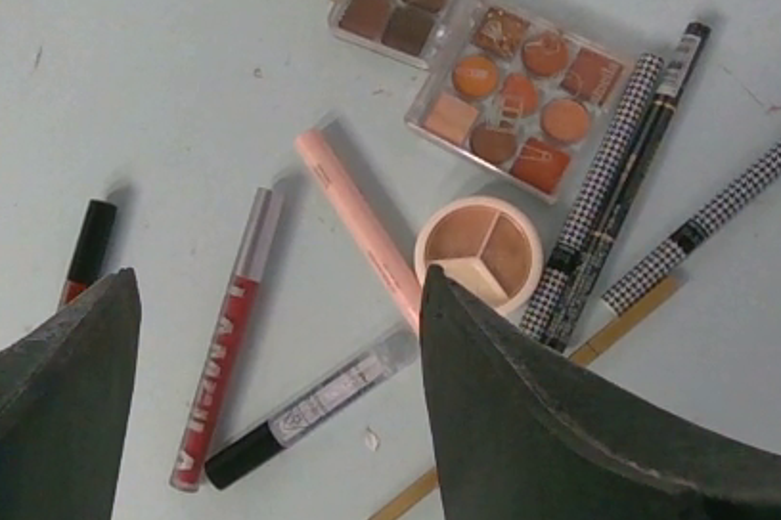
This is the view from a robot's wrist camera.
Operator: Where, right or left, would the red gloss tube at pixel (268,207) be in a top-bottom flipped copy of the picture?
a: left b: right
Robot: a
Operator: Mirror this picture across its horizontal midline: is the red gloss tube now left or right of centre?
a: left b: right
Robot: a
